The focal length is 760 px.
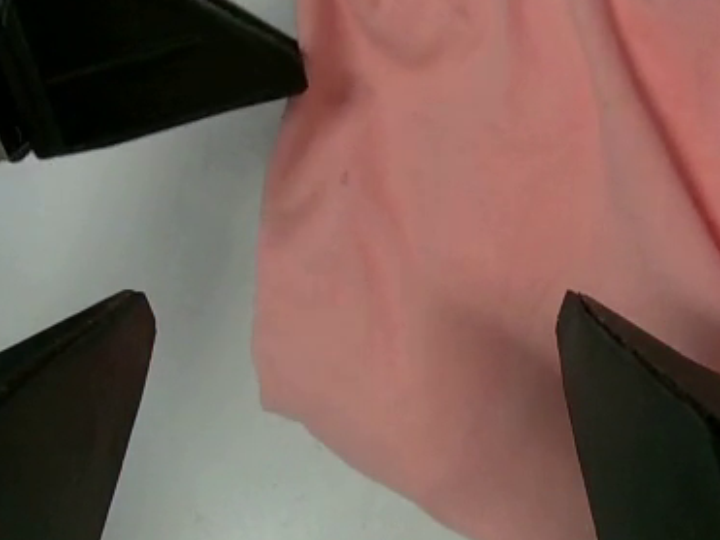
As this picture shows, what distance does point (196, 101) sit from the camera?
23.6cm

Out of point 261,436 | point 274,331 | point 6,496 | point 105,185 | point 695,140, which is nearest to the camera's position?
point 6,496

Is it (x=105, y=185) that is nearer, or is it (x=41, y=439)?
(x=41, y=439)

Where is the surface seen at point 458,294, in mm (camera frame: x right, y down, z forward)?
(34, 8, 260)

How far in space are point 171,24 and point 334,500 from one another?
8.94 inches

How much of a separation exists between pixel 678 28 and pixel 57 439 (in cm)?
18.7

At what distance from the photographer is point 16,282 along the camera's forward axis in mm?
643

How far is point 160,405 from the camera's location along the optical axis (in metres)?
0.47

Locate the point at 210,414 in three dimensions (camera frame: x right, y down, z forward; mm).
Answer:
(-83, 80, 430)

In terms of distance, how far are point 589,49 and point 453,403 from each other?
0.13m

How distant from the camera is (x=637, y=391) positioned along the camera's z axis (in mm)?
105

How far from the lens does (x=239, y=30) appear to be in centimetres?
22.8

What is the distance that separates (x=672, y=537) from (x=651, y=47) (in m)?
0.16

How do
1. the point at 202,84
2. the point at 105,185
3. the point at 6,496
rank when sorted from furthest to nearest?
the point at 105,185 > the point at 202,84 > the point at 6,496

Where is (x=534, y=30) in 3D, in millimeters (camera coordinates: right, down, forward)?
(55, -75, 232)

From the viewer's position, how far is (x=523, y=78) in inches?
9.32

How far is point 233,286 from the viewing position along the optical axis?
41.0 centimetres

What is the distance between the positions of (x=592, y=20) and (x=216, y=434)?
0.30 meters

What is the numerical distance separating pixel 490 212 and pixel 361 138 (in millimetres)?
63

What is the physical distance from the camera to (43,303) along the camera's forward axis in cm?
60.2

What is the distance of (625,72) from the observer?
214 millimetres

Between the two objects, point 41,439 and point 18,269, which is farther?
point 18,269
